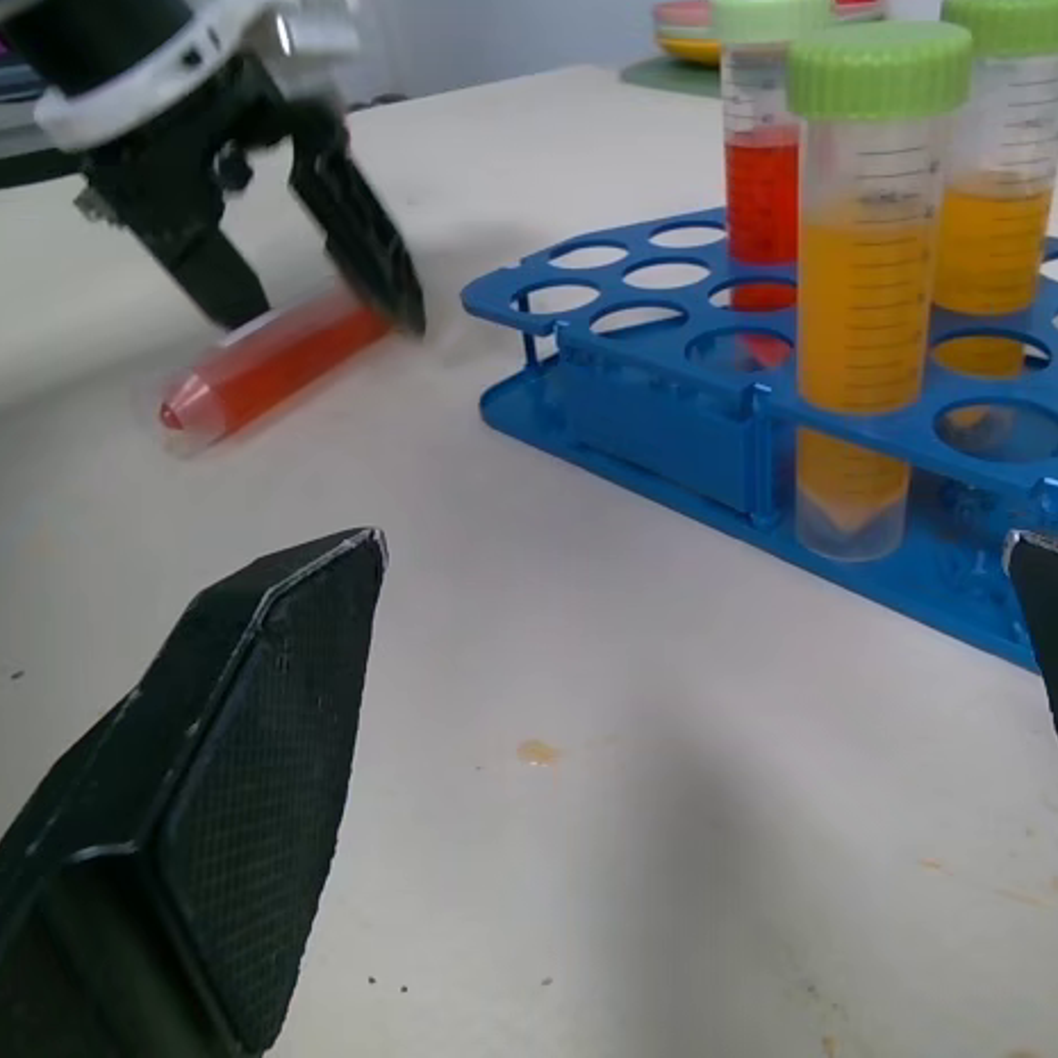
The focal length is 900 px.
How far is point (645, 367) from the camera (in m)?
0.23
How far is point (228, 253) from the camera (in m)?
0.32
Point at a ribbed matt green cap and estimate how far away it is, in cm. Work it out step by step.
Pixel: (870, 69)
Opposite edges: (790, 70), (970, 70)
Size in pixels = 970 - 790 = 180 px
Real size ≈ 3.2 cm
Distance from the camera = focal length × real size / size in pixels = 900 × 3.2 / 180 = 16.0 cm
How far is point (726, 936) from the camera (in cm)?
15.0
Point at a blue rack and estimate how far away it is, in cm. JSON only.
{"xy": [663, 403], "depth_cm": 23.4}
